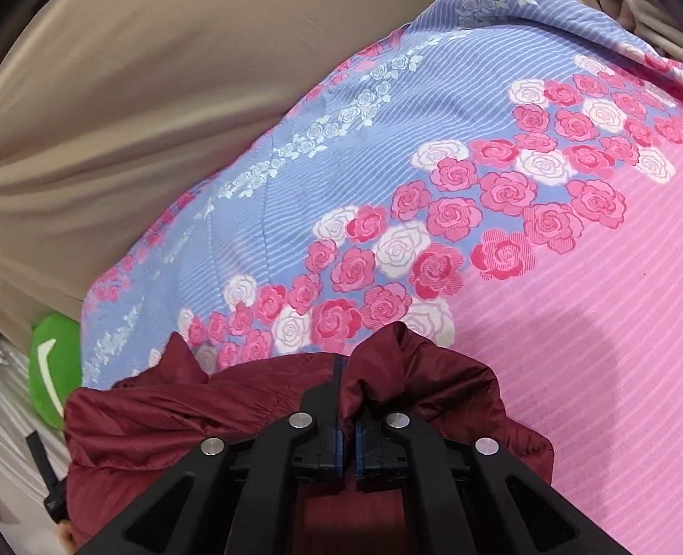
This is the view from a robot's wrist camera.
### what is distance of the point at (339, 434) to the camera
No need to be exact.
74 mm

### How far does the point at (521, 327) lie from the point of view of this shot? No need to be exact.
96 mm

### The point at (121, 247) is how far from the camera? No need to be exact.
457 mm

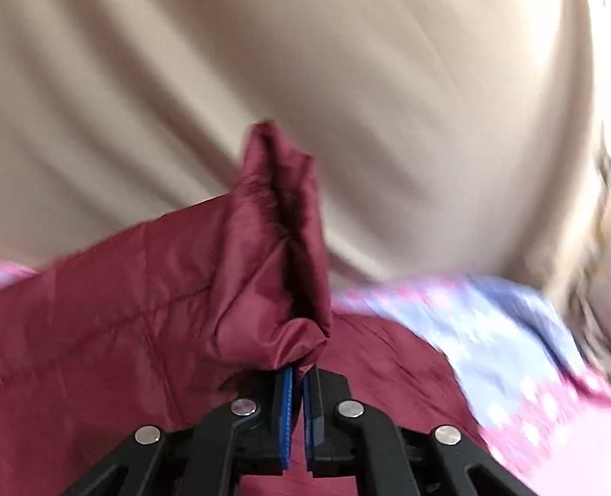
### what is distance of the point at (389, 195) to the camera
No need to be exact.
385 mm

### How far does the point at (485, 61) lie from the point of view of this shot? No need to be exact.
297 mm

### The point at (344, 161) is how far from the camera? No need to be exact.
343 mm

